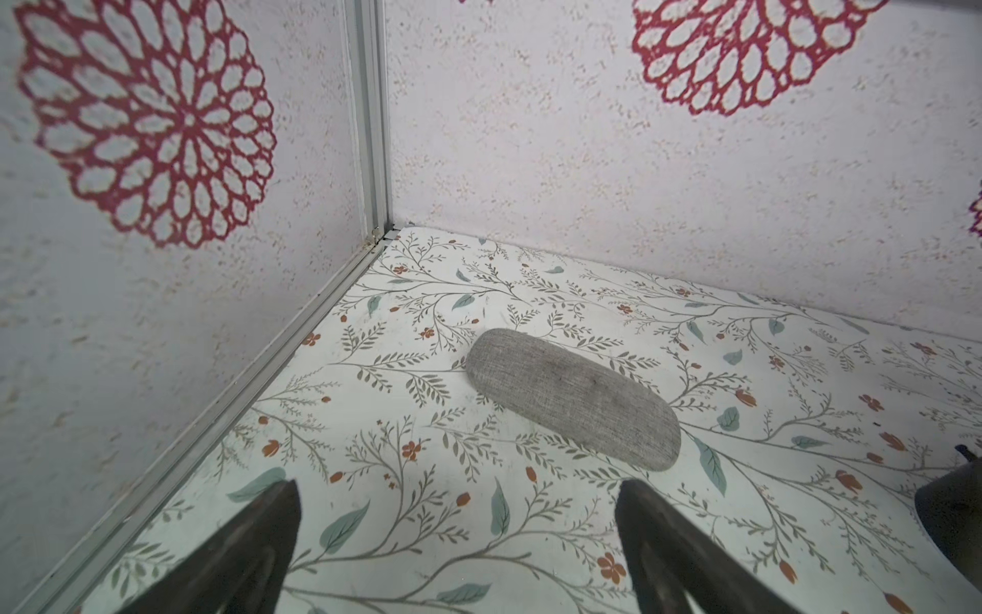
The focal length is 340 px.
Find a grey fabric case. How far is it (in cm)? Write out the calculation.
Position in the image: (557, 389)
Endpoints: (559, 433), (593, 362)
Size in pixels = sqrt((593 - 559)^2 + (433 - 362)^2) = 79 px
Actual size: about 5.7 cm
Distance = focal length * actual size / size in pixels = 340 * 5.7 / 79 = 24.5 cm
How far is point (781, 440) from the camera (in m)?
0.27
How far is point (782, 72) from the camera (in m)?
0.34
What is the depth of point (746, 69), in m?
0.34
